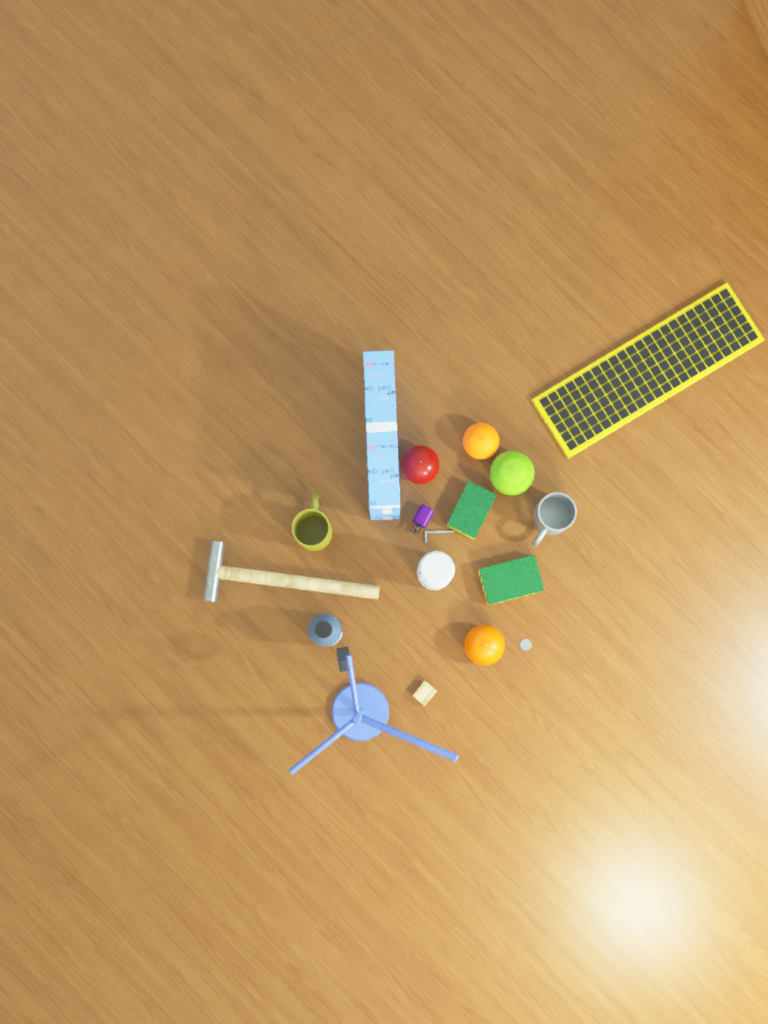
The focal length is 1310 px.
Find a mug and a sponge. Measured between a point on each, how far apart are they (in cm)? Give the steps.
Mug: at (312, 527), depth ~ 243.9 cm
Sponge: at (471, 510), depth ~ 241.5 cm
Offset in the image plane ~ 29.6 cm
Depth offset = 243.9 - 241.5 = 2.4 cm
Straight-line distance = sqrt(offset in the image plane**2 + depth offset**2) = sqrt(29.6**2 + 2.4**2) = 29.7 cm
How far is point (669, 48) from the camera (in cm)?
253.6
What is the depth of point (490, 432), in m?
2.402
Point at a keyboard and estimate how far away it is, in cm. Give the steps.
Pixel: (647, 370)
Edges: (550, 428), (746, 311)
Apparent size = sqrt((746 - 550)**2 + (428 - 311)**2) = 228 px
Actual size ~ 43.2 cm
Distance from the camera = focal length * actual size / apparent size = 1310 * 43.2 / 228 = 248.2 cm
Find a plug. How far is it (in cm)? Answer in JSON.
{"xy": [422, 517], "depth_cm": 241.6}
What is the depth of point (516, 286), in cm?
248.8
